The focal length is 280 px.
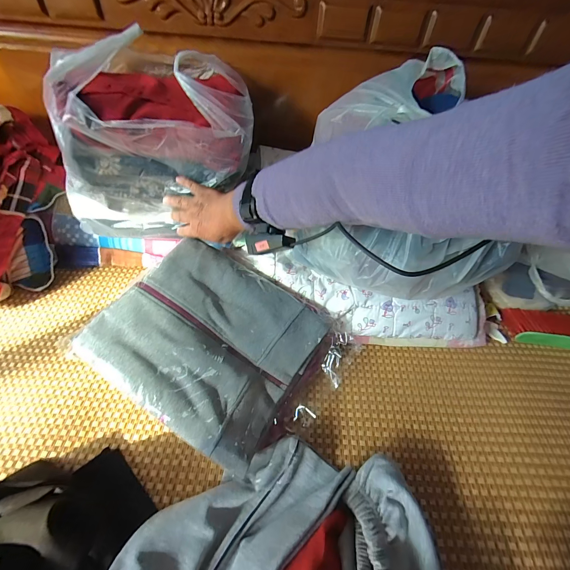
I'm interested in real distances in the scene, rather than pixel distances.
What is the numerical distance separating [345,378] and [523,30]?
704mm

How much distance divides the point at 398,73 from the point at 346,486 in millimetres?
634

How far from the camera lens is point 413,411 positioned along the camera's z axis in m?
0.496

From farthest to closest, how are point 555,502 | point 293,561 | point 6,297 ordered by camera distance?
point 6,297
point 555,502
point 293,561

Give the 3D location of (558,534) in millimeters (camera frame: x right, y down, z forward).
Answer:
(381, 346, 394)

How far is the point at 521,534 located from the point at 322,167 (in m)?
0.562

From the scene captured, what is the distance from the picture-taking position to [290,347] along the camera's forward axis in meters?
0.473

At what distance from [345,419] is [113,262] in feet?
1.945

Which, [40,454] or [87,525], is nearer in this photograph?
[87,525]

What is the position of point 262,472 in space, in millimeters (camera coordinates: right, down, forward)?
(-31, 264, 400)

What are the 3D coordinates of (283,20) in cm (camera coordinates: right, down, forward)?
(-0.2, -46.8, 48.4)

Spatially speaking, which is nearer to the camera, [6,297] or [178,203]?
[178,203]

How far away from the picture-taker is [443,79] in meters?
0.461

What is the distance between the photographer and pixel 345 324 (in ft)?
1.697

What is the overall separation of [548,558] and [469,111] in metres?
0.569

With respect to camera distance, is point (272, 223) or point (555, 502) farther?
point (555, 502)

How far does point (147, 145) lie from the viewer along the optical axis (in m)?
0.430

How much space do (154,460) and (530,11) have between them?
965 mm

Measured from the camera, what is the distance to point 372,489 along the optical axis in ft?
1.278

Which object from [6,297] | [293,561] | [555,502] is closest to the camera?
[293,561]

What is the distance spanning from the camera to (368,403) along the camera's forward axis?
50.3 cm

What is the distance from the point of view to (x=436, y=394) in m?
0.516

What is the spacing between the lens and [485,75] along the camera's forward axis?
21.03 inches
